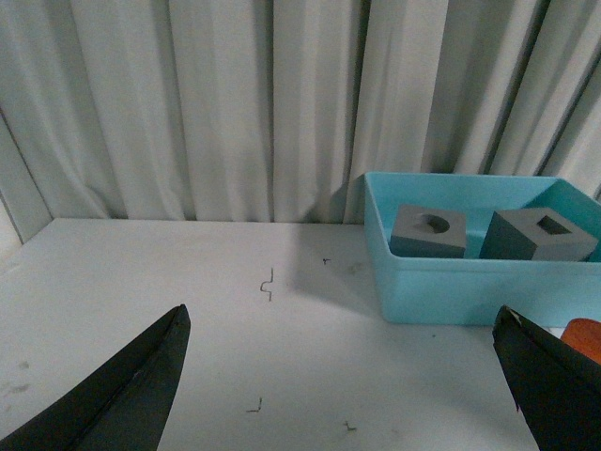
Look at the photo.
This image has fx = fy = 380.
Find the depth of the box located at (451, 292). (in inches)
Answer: Looks like 16.5 in.
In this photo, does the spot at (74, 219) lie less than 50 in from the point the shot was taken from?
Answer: yep
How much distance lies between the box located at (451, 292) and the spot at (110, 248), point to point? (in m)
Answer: Around 0.500 m, point to point.
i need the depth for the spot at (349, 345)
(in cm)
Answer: Roughly 43.0 cm from the viewpoint.
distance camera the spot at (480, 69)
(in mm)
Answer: 518 mm from the camera.
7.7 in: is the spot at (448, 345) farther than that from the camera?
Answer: yep
